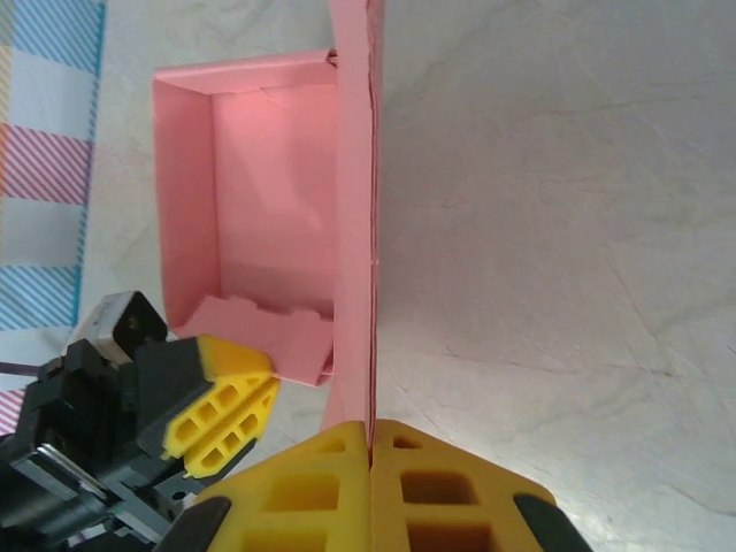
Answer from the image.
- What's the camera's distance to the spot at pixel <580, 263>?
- Approx. 20.2 centimeters.
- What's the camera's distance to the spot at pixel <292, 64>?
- Approx. 20.3 centimeters.
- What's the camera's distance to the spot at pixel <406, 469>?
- Approx. 7.0 centimeters.
